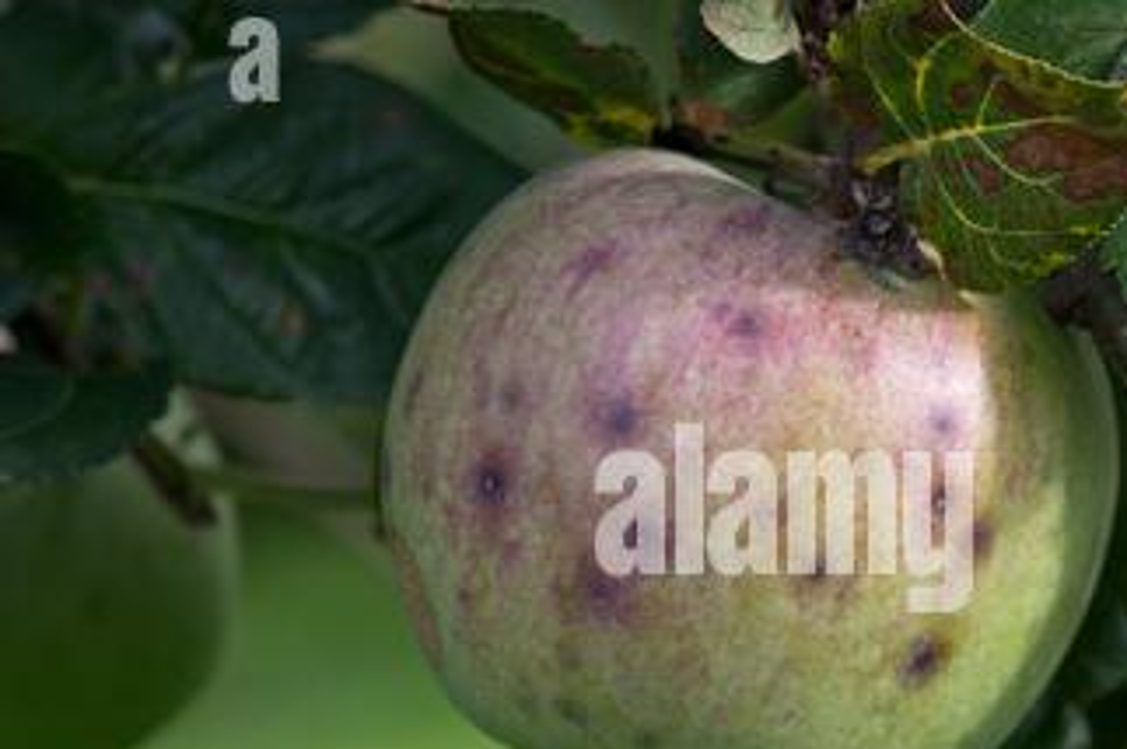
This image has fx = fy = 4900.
What is the direct line distance between the apple at pixel <705, 502> and the surface at <817, 607>? About 1.9 cm
What's the 3D distance the surface at <92, 344> to the surface at <967, 299>? About 17.8 cm
What's the depth of the apple at pixel <705, 502> in this frame? About 52.3 cm
How far does the camera sit from the surface at <967, 369>? About 53.6 cm
camera to the surface at <92, 344> distance pls About 67.7 cm
Determine whether the surface at <817, 607> is located at a distance greater than 100 cm from the camera. Yes or no? No
Compute the depth of the surface at <967, 299> in camera coordinates. About 54.1 cm
